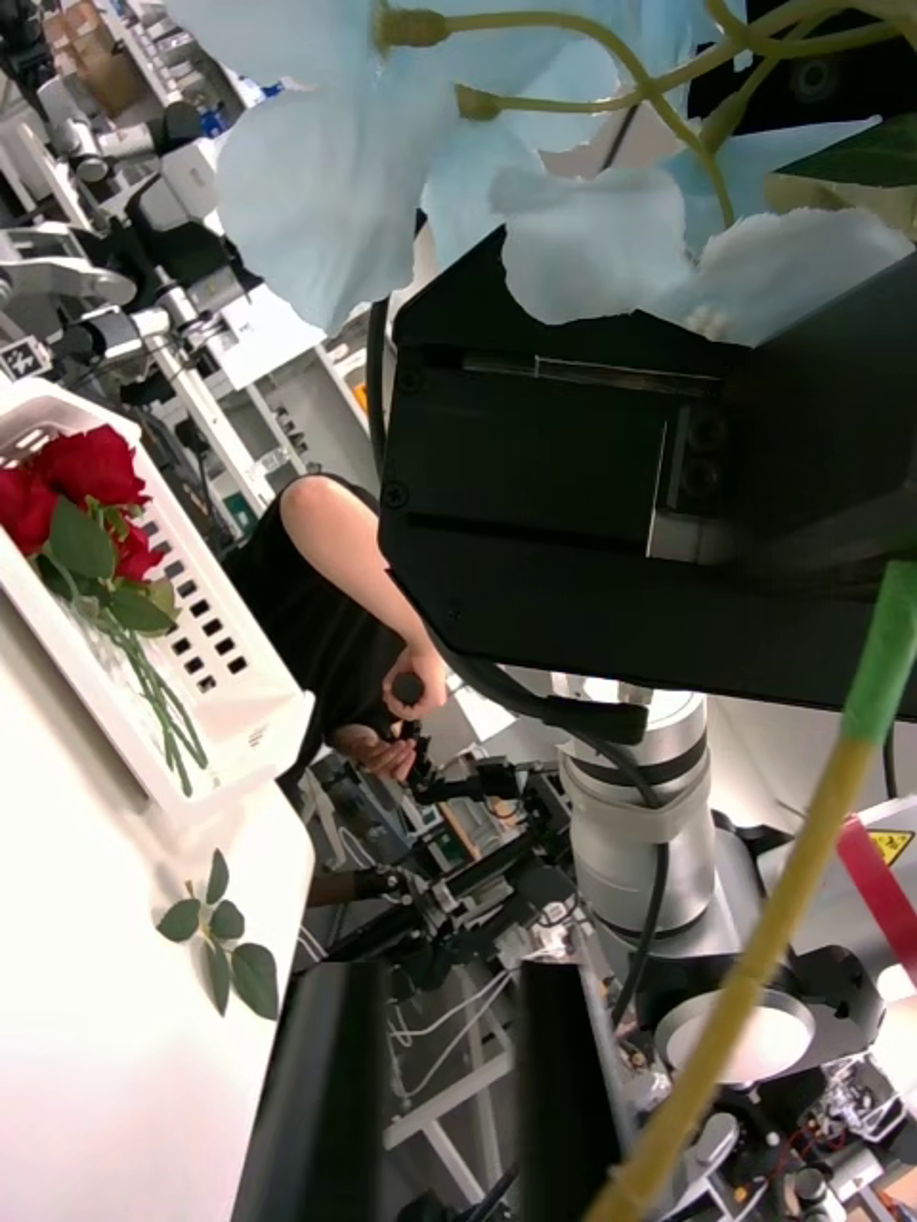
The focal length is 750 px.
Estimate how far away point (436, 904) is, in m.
1.05
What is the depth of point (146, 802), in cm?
61.1
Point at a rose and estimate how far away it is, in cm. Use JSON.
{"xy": [104, 464], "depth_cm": 61.2}
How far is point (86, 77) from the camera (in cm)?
543.2
